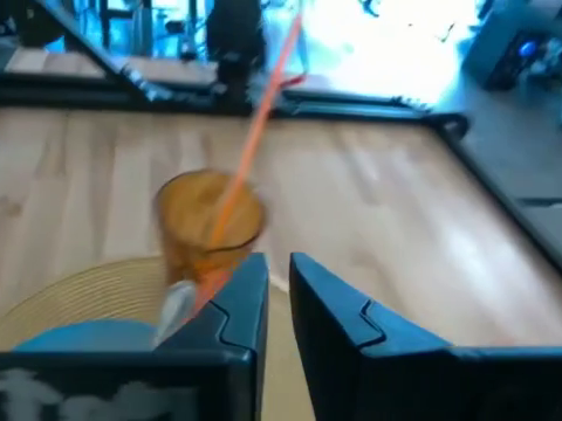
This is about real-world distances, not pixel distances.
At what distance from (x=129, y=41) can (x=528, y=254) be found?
244.6cm

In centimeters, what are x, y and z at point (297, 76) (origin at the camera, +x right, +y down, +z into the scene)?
(3.0, -24.5, 69.8)

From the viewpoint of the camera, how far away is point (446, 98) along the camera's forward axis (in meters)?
2.878

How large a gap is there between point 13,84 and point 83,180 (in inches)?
8.66

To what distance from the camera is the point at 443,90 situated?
2972 millimetres

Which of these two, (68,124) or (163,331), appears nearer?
(163,331)

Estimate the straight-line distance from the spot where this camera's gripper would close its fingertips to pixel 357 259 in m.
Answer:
0.350

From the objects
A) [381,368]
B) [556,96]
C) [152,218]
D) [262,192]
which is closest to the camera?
[381,368]

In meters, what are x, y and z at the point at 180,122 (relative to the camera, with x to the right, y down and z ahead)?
(-0.153, -0.134, 0.568)

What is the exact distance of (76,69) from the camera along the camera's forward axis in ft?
1.914

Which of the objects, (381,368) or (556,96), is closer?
(381,368)

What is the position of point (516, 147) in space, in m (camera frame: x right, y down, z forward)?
(1.509, -0.403, 2.559)

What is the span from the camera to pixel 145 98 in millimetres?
548

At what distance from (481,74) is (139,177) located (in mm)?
3385

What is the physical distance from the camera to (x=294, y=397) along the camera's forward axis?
0.318 metres

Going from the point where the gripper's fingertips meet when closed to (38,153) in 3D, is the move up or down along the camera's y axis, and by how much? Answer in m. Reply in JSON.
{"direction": "up", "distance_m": 0.089}

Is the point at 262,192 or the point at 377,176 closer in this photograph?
the point at 262,192

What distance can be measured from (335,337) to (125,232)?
373 mm

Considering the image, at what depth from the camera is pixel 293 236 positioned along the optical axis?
44.9 cm

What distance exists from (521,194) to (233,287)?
97.84 inches

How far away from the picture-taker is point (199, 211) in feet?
1.096

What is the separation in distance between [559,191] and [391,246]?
2326mm

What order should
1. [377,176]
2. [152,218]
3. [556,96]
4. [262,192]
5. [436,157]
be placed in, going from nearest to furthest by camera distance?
1. [152,218]
2. [262,192]
3. [377,176]
4. [436,157]
5. [556,96]

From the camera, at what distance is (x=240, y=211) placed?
1.073 ft

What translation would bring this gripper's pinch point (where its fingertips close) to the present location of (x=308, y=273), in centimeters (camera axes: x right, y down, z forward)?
(0.5, -0.3, -1.8)

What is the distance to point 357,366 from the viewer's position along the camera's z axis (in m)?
0.063

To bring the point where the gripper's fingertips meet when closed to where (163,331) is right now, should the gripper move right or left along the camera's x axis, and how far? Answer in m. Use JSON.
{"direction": "left", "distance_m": 0.086}
